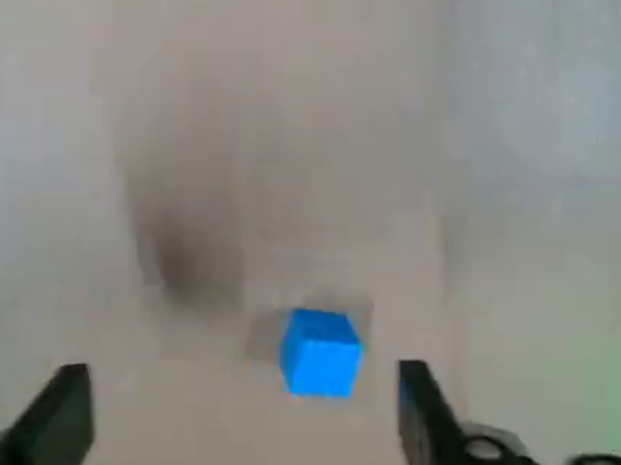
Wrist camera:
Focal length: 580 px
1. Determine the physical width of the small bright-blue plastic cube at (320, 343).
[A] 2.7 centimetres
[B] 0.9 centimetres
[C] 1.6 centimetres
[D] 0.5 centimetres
A
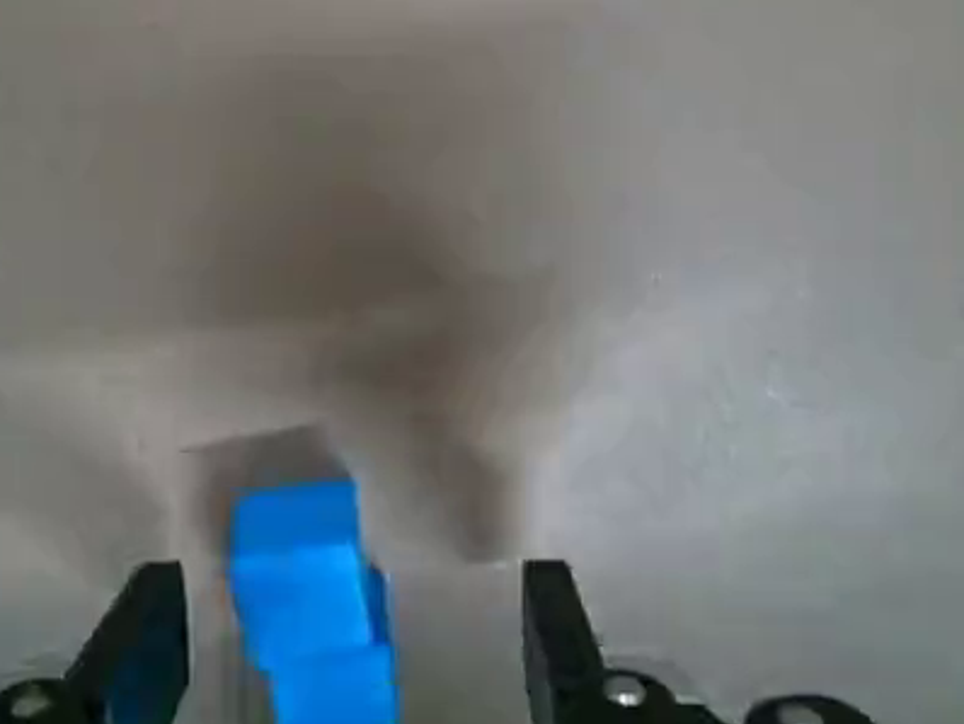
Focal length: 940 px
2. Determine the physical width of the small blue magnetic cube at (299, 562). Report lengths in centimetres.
1.9 centimetres
